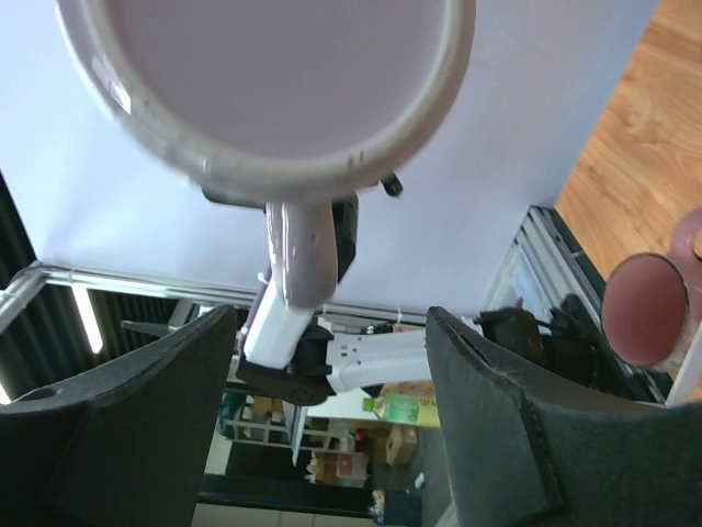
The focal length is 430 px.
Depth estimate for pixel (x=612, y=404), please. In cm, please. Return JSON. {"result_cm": 6.6}
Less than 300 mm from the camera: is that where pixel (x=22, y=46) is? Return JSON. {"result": false}
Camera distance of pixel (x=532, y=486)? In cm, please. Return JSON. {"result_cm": 6.5}
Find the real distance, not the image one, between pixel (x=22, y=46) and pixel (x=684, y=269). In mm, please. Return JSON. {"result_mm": 844}
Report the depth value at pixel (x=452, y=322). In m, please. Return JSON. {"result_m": 0.124}
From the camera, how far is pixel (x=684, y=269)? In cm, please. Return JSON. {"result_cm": 30.9}
